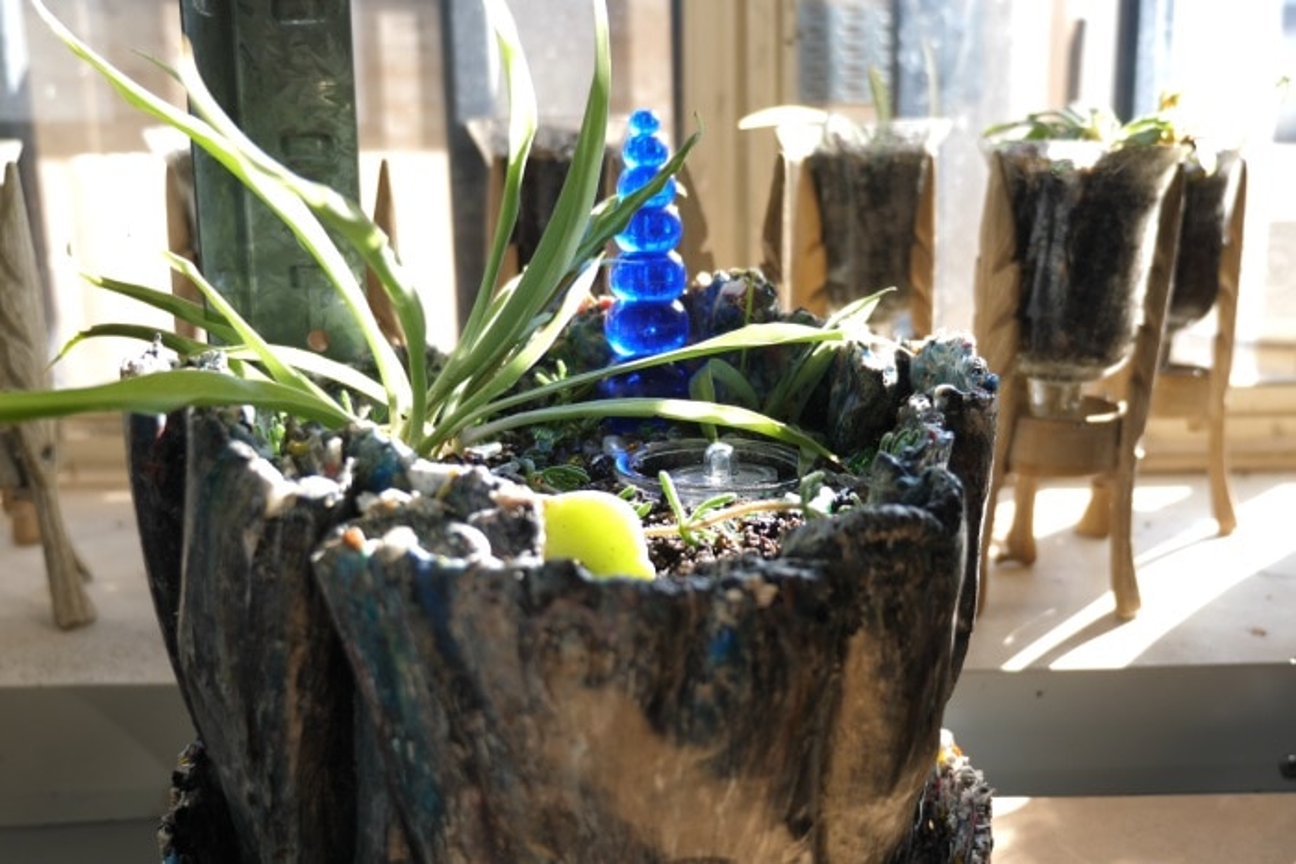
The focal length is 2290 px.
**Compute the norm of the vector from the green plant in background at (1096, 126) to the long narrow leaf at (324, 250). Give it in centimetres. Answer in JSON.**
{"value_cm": 68.8}

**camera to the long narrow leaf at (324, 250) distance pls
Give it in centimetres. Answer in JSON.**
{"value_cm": 86.6}

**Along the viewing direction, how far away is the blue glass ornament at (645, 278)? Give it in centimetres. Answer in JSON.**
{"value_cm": 99.1}

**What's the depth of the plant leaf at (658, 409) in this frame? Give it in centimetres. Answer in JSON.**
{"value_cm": 88.8}

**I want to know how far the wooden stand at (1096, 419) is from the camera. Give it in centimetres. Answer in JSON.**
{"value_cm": 147.0}

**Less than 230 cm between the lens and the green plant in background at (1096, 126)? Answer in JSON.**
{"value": true}

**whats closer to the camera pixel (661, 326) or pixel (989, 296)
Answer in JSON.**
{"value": "pixel (661, 326)"}

